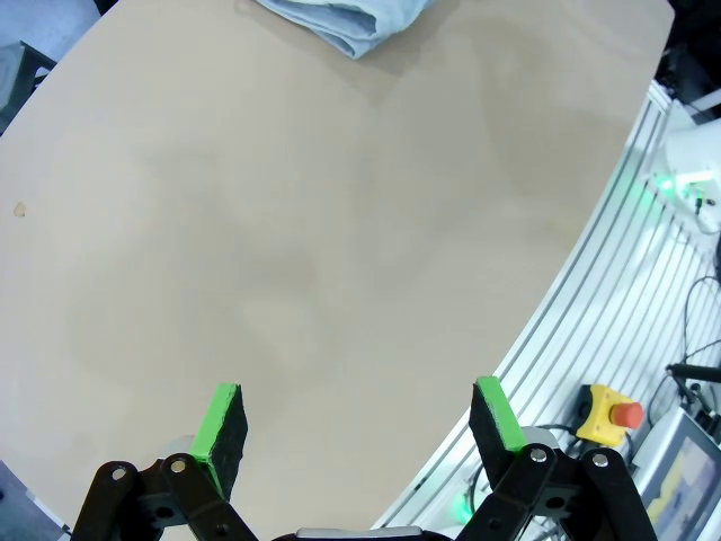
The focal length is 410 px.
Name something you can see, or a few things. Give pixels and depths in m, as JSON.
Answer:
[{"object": "red stop button", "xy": [614, 416], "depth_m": 0.466}, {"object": "aluminium rail", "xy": [586, 293], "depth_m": 0.548}]

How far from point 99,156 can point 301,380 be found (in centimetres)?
29.9

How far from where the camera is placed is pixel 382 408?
14.35 inches

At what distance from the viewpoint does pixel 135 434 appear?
13.07 inches

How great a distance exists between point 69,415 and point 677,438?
2.811 feet

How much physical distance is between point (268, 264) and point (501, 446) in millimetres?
288

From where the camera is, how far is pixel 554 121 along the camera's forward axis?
0.407 m

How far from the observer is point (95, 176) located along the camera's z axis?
0.339 m

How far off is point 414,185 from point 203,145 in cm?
20.4

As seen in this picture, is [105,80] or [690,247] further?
[690,247]

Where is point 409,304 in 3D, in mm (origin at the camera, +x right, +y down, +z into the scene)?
(46, 25, 373)

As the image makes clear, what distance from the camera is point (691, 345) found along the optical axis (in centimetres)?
58.3

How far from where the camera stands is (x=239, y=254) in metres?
0.355

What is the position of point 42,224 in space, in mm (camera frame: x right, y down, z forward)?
(-326, -54, 328)

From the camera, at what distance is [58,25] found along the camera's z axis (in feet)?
3.591

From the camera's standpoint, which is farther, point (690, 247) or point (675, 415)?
point (690, 247)

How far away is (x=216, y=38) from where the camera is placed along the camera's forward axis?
36.1cm

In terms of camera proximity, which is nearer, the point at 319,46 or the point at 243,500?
the point at 243,500
